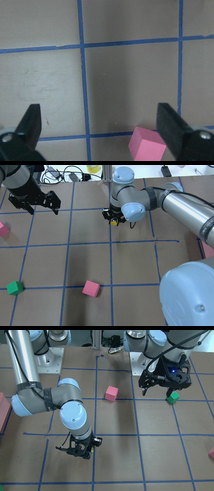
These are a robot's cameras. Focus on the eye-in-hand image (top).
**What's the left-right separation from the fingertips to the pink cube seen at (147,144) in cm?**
About 12.7cm right.

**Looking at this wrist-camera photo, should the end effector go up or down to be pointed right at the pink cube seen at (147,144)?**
The gripper should go down.

